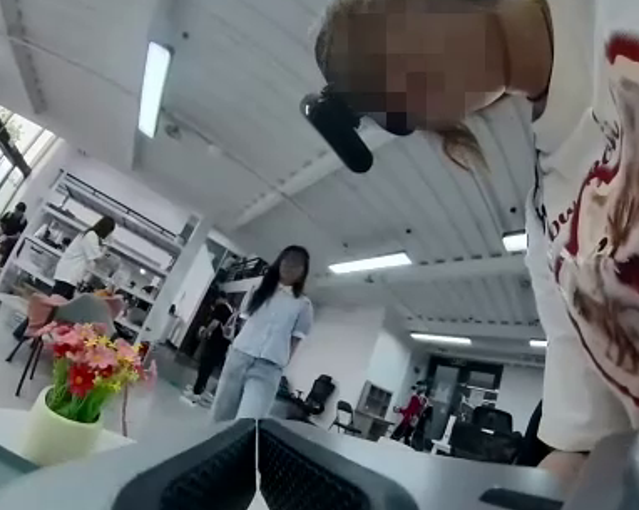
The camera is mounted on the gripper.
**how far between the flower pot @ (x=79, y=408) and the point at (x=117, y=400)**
around 2.28 m

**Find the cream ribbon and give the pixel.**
cream ribbon not visible

